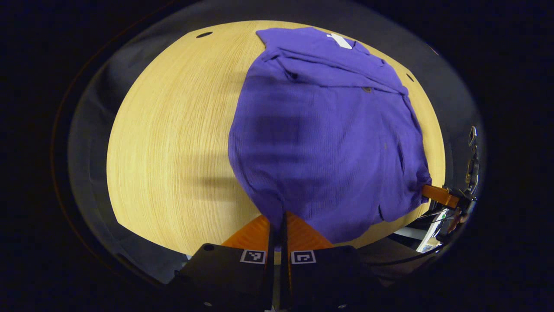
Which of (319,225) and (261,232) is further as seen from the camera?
(319,225)

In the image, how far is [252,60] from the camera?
19.8 cm

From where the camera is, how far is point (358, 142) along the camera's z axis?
0.175m

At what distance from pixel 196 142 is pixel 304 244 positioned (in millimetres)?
190

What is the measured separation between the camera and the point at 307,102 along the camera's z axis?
178 mm

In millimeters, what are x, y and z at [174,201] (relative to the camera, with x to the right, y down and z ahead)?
(-154, 73, 158)

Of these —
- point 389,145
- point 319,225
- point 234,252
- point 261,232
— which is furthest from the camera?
point 389,145

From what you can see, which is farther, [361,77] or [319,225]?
[361,77]

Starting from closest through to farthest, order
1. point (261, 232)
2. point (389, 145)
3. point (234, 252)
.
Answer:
point (234, 252) < point (261, 232) < point (389, 145)

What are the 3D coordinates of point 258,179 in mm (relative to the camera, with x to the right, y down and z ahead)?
(-21, 27, 158)

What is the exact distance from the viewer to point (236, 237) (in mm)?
89

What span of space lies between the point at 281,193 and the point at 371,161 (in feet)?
0.472

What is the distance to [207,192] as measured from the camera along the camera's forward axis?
0.166 metres

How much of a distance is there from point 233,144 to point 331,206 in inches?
6.05

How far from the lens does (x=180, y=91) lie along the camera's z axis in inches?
7.00

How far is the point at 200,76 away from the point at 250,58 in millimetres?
104

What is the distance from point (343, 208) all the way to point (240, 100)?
0.220m

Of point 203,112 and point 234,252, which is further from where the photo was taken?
point 203,112

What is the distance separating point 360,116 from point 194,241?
0.346 meters

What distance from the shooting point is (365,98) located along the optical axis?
191 millimetres

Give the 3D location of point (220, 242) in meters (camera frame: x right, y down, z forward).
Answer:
(-0.083, 0.140, 0.157)

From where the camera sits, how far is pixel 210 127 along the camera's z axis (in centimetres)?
17.6

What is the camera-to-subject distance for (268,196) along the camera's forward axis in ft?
0.505
